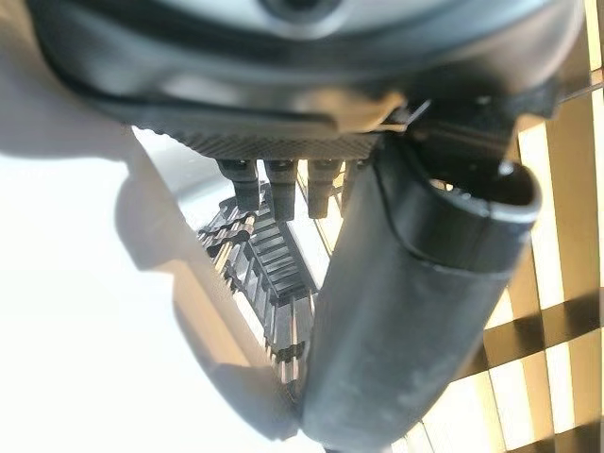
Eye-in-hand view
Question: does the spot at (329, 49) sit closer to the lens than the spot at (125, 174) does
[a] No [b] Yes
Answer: b

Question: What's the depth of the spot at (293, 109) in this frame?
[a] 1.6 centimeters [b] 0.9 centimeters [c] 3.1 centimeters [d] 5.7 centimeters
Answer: d

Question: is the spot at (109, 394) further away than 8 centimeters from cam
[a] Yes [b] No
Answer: b

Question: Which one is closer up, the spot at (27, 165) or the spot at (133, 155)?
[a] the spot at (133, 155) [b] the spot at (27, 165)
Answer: b

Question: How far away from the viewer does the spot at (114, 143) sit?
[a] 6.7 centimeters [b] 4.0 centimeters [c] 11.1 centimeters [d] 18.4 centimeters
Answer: a

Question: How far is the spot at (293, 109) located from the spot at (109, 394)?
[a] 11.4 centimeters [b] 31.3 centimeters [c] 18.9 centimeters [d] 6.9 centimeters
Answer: d

